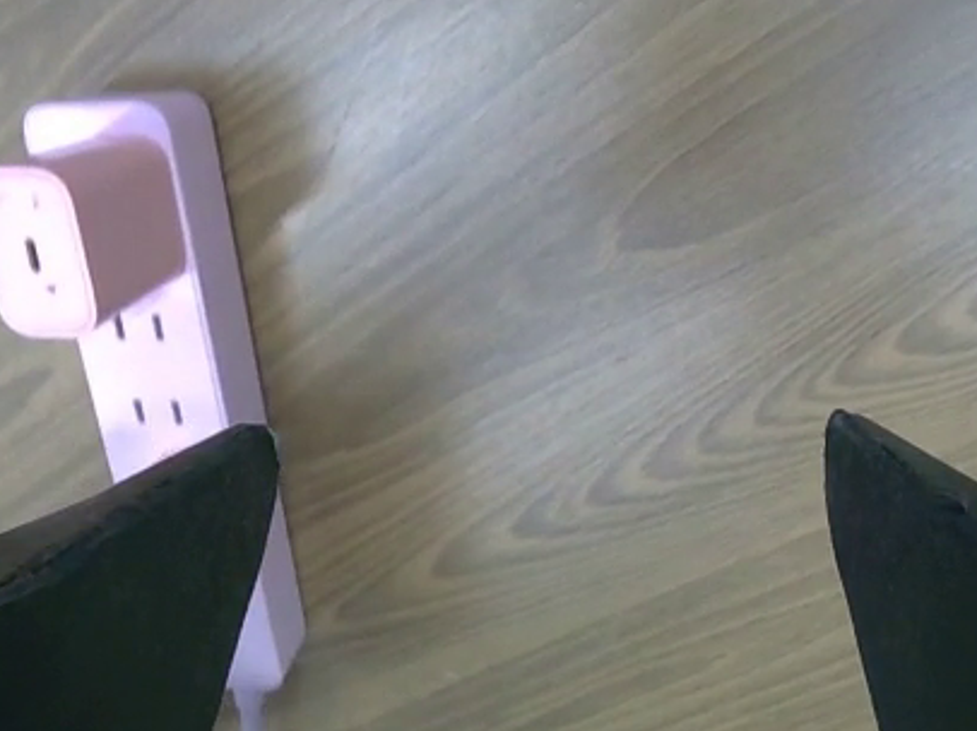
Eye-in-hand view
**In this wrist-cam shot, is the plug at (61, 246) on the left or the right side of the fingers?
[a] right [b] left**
[b]

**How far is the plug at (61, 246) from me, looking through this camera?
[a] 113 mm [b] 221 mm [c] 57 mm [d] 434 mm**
[b]

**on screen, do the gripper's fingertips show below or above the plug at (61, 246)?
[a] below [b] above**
[a]

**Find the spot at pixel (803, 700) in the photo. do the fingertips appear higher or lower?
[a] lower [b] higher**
[b]

